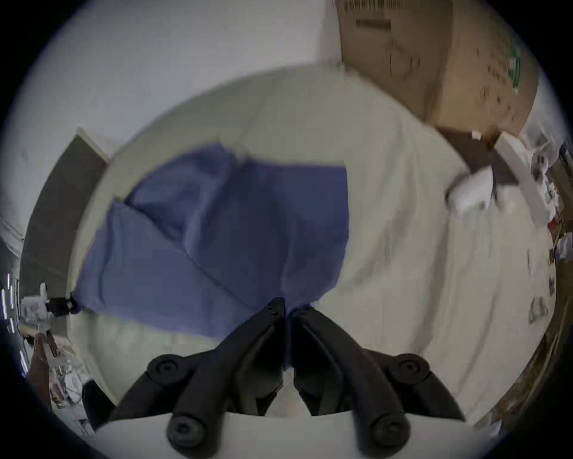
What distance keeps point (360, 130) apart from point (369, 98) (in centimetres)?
14.0

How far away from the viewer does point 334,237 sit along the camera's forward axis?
0.158m

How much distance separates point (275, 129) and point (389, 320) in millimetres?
293

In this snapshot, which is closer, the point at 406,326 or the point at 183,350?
the point at 406,326

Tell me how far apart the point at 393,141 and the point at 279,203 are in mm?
196

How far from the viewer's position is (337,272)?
0.476 feet

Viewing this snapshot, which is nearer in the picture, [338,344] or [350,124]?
[338,344]

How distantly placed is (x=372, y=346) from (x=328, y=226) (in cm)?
12.0

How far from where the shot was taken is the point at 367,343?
0.114 metres

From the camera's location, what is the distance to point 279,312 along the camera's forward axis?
0.280 feet

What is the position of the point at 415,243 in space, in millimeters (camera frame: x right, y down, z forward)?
(130, 14, 139)

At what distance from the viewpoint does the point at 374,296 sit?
13.0cm

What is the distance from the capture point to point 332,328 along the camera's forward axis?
0.227ft

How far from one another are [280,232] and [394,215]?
0.122m

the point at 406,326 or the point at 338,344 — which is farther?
the point at 406,326

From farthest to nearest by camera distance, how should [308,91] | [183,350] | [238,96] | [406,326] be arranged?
[238,96] → [308,91] → [183,350] → [406,326]

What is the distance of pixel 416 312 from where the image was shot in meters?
0.114

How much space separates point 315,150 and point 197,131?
282 millimetres

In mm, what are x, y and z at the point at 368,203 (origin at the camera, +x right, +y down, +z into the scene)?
(87, -27, 166)

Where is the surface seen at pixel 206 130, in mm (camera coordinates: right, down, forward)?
(-169, -209, 294)

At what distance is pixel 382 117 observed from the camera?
22.3 centimetres

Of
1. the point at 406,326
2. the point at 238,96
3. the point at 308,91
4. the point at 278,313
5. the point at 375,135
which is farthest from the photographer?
the point at 238,96

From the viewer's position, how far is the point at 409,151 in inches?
7.31
